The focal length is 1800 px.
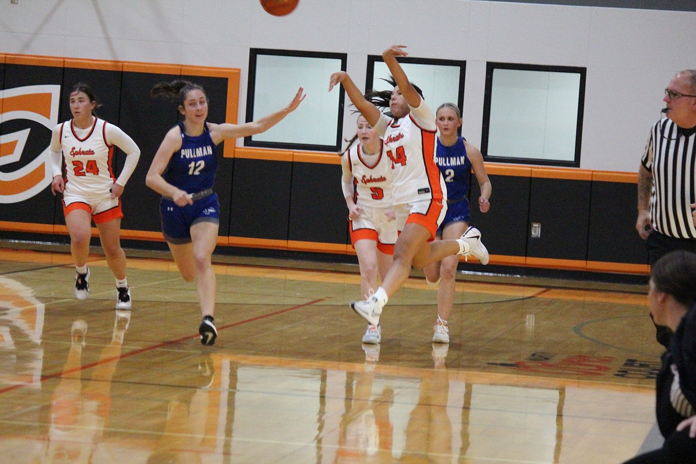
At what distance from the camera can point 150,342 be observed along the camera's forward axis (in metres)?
11.7

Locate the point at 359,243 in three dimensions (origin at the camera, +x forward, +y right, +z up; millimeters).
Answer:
(12629, 82, -82)

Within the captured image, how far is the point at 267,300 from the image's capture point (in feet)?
54.3

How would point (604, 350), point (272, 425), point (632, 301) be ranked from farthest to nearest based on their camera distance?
point (632, 301) > point (604, 350) > point (272, 425)

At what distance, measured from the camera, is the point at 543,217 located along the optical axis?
23237 millimetres

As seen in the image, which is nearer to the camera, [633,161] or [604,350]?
[604,350]

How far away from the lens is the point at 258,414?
8103mm

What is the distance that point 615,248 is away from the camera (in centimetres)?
2316

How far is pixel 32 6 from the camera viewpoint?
24149 mm

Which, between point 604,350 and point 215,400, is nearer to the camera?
point 215,400

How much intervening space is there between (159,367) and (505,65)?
13.9 m

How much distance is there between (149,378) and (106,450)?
106 inches

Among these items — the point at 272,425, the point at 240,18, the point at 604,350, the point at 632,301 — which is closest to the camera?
the point at 272,425

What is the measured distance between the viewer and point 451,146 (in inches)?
537

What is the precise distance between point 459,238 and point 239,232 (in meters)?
11.4

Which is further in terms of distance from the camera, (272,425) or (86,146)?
(86,146)

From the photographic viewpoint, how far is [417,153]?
1144 centimetres

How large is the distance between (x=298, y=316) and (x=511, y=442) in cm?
722

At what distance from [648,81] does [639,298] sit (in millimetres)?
3540

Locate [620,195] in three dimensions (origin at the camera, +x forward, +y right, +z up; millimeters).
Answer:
(22994, 3491, 468)

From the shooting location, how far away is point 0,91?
24.2 metres

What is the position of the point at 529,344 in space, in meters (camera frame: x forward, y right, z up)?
(13.20, 1.33, -0.82)

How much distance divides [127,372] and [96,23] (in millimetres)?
14905
